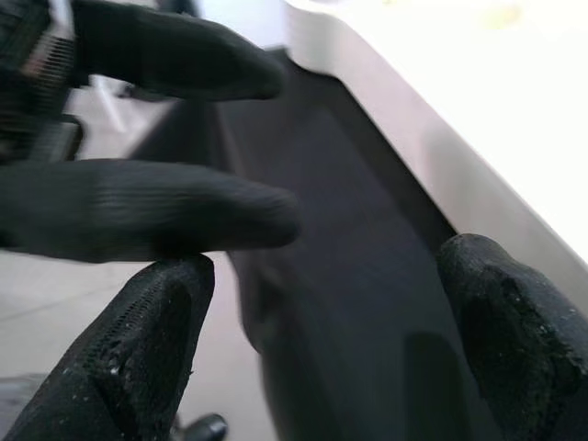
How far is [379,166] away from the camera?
0.198 m

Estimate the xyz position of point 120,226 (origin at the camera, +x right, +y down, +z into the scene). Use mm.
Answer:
(-37, 2, 79)

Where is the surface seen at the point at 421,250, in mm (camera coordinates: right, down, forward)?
(55, 15, 160)

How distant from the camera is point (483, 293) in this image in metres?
0.075

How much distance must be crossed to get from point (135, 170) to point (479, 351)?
0.275ft

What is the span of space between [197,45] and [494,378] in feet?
0.440

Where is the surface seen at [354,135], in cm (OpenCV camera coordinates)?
(3.5, -4.8, 21.8)

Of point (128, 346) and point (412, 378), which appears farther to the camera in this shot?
point (412, 378)

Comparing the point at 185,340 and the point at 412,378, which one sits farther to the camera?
the point at 412,378

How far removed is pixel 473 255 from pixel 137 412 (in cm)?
7.5

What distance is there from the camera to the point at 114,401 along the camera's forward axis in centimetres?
5.9

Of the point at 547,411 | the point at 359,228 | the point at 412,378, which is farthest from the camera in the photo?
the point at 359,228

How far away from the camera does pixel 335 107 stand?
0.238 metres

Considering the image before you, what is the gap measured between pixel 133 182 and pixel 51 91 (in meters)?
0.064

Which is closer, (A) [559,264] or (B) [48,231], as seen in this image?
(B) [48,231]

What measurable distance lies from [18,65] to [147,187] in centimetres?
6.7

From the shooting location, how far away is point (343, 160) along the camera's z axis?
0.676 feet

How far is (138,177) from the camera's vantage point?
0.082m

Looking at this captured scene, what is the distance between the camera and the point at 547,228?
0.353 ft

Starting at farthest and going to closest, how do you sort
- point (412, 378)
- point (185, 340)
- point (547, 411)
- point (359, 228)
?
point (359, 228), point (412, 378), point (185, 340), point (547, 411)

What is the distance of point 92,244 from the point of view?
0.079 metres

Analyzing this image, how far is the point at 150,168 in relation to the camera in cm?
8.4

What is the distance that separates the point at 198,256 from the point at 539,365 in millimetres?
71
